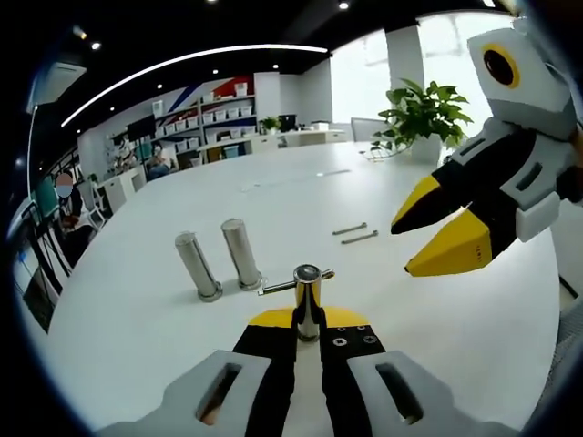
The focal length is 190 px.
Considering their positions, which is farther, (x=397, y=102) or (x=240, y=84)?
(x=240, y=84)

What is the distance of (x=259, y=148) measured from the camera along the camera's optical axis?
259.1 centimetres

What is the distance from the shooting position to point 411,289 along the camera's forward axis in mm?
151

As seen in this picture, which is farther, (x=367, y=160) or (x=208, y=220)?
(x=367, y=160)

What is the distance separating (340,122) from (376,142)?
146.70 inches

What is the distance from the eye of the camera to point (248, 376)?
1.82 inches

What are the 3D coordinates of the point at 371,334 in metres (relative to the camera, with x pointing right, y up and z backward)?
(0.030, -0.049, -0.072)

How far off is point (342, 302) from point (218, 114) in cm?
509.6

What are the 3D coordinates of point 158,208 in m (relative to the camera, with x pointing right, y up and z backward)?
(-0.360, 0.037, -0.378)

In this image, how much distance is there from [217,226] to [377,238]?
0.232 m

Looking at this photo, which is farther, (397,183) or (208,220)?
(397,183)

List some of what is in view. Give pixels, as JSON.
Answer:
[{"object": "cotter pin", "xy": [284, 286]}]

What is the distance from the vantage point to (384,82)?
235.9 cm

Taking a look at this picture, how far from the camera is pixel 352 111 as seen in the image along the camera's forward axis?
131.47 inches

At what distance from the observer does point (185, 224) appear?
11.46 inches

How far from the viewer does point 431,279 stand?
0.515ft

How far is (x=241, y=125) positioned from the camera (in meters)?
4.279

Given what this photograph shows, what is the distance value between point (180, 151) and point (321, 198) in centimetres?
512.7
